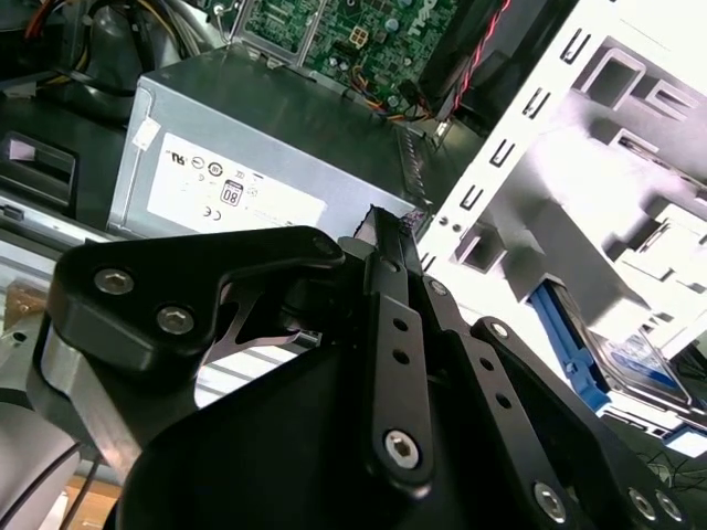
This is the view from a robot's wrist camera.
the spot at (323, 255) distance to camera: 11.2cm
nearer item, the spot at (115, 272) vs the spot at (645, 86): the spot at (115, 272)
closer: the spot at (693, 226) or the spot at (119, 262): the spot at (119, 262)
